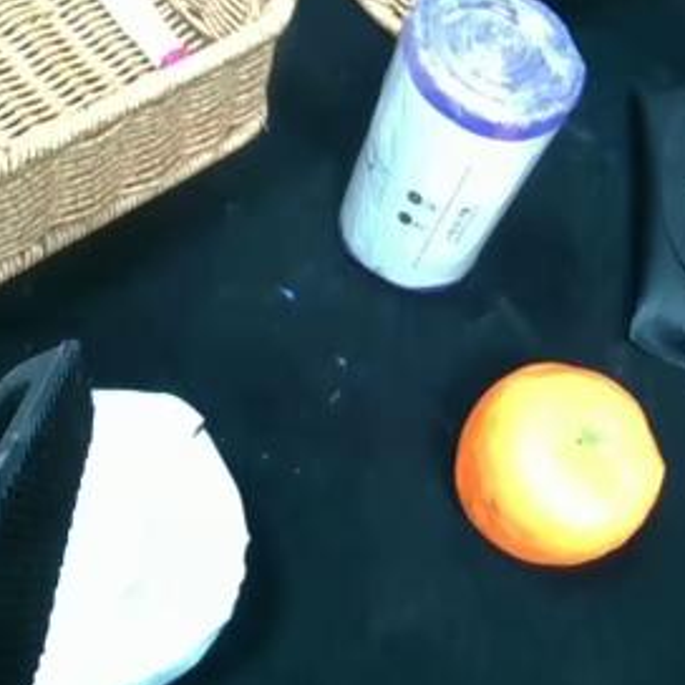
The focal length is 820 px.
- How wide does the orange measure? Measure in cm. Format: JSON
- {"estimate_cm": 7.2}
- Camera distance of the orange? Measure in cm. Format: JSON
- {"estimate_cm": 28.4}
